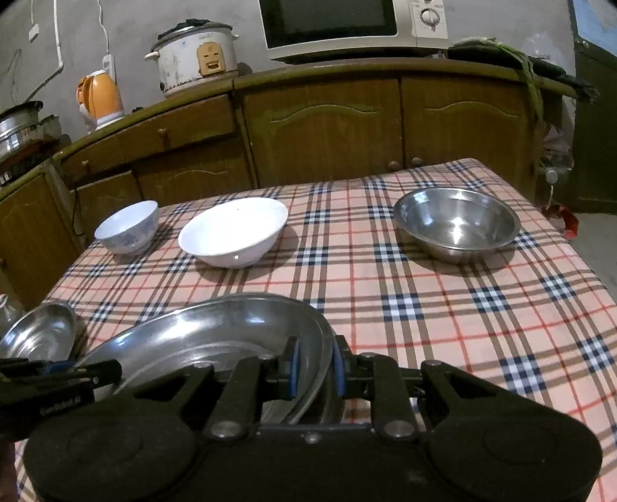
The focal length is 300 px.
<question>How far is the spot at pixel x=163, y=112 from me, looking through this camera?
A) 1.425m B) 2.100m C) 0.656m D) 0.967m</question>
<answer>C</answer>
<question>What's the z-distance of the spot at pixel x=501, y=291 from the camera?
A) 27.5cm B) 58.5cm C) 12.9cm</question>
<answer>A</answer>
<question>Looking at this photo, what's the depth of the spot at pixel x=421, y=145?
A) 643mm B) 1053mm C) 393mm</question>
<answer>A</answer>
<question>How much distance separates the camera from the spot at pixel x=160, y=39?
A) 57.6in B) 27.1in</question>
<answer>B</answer>
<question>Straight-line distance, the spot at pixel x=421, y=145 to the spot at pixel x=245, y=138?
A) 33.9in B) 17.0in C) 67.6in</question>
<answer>B</answer>
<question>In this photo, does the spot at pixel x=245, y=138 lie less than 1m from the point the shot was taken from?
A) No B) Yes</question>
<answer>B</answer>
